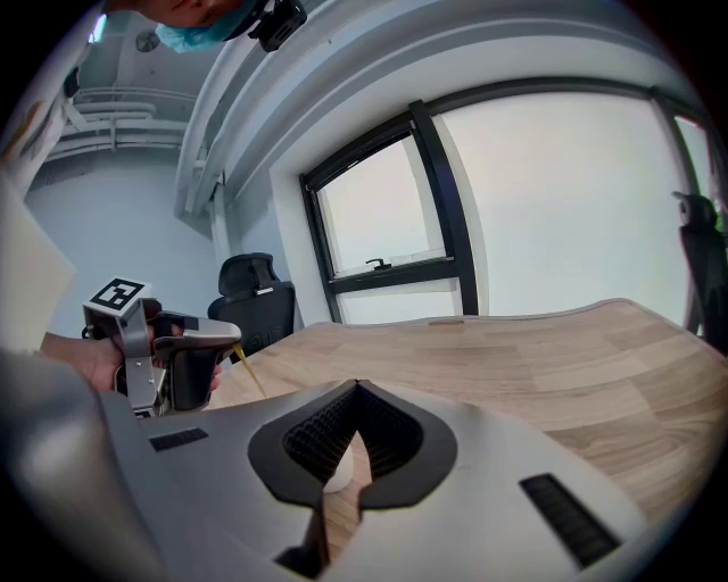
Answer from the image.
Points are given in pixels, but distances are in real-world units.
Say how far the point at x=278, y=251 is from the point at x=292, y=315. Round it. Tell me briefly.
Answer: Estimated: 40 centimeters.
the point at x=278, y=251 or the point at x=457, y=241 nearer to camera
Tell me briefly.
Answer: The point at x=457, y=241 is closest.
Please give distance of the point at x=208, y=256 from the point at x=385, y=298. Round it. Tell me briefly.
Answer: About 162 centimeters, straight-line.
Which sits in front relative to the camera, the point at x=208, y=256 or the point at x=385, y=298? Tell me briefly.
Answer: the point at x=385, y=298
